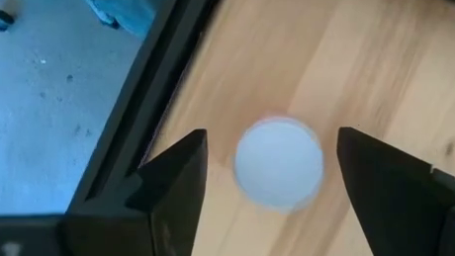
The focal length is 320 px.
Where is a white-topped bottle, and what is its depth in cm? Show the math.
Pixel: (278, 162)
Edge pixels: (267, 206), (291, 118)
Span in pixels = √((291 - 267)² + (206 - 118)²) = 91 px
Physical span ≈ 2.7 cm
Distance from the camera = focal length × physical span / span in pixels = 320 × 2.7 / 91 = 9.5 cm
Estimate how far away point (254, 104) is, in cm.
15.4
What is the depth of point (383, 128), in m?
0.149
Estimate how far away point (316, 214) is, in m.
0.152
